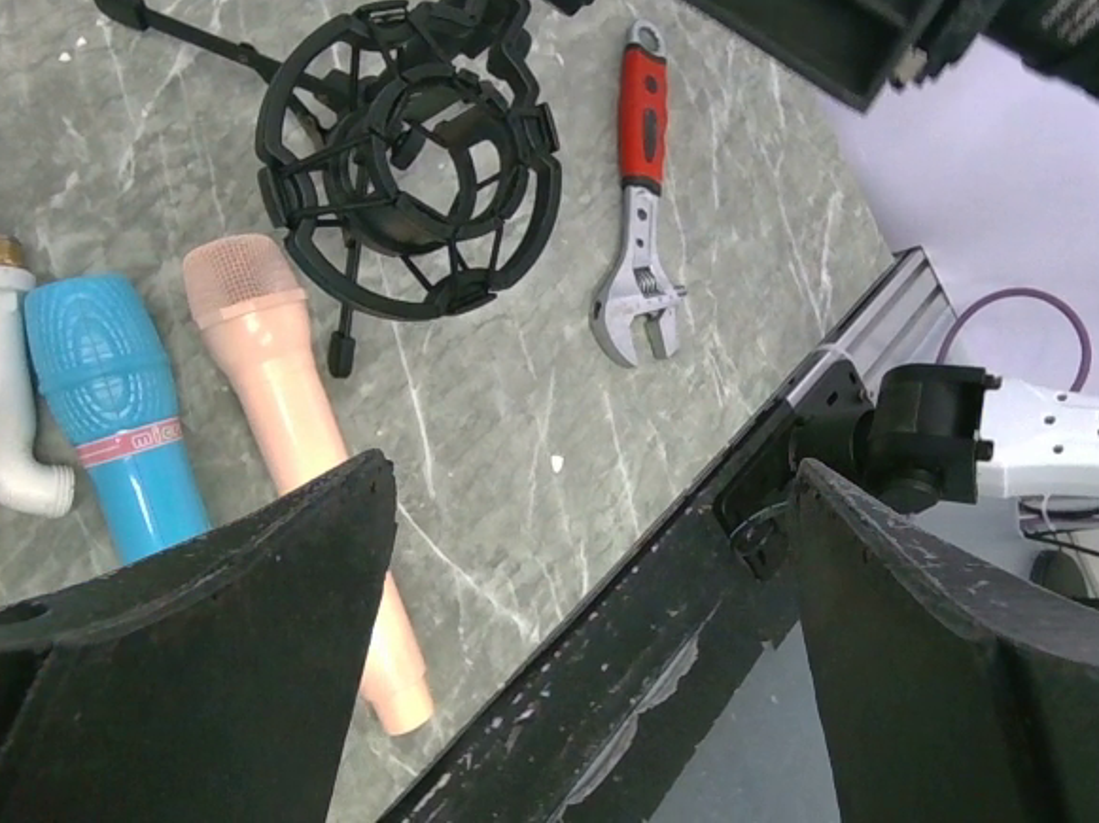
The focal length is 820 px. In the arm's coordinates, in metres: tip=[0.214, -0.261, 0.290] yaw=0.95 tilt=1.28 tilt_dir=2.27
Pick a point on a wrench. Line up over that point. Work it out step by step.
Wrench: pixel (640, 294)
Where the gripper would land: (209, 556)
Gap right in the picture ≈ 0.224 m
Gap up in the picture ≈ 0.176 m
Picture right, in the arm's axes = (cos(yaw), sin(yaw)) = (cos(0.95), sin(0.95)) = (0.582, 0.813)
Picture up, in the arm's axes = (-sin(yaw), cos(yaw)) = (-0.813, 0.582)
Move = gap right * picture right + gap up * picture up = 0.224 * (0.582, 0.813) + 0.176 * (-0.813, 0.582) = (-0.013, 0.285) m
Goal = tip + move = (0.214, -0.261) + (-0.013, 0.285) = (0.201, 0.024) m
Length of the move = sqrt((-0.013)^2 + 0.285^2) = 0.285 m
Lined up before the move (within 0.02 m)? 0.285 >= 0.02, so no
